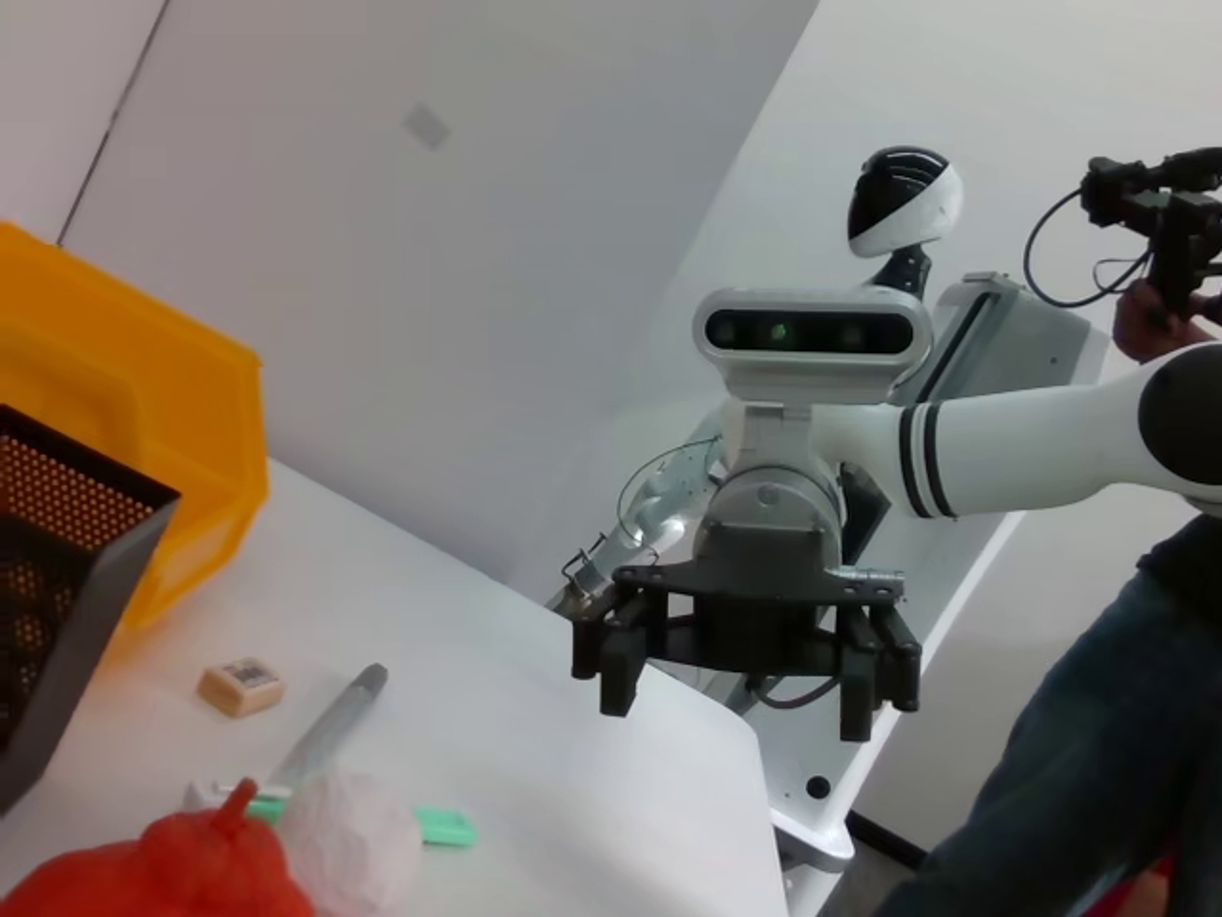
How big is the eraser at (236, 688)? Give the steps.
True span ≈ 3.3 cm
Edges: (203, 698), (280, 677)
Span in the image = √((280 − 203)² + (698 − 677)²) = 80 px
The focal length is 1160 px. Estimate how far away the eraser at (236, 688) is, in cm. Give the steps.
Distance from the camera = focal length × true span ÷ span in the image = 1160 × 3.3 ÷ 80 = 47.9 cm
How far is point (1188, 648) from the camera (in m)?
1.461
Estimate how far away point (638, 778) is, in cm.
63.8
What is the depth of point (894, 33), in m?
2.543
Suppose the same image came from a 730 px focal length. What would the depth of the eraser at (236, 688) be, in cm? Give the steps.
Distance from the camera = focal length × true span ÷ span in the image = 730 × 3.3 ÷ 80 = 30.1 cm
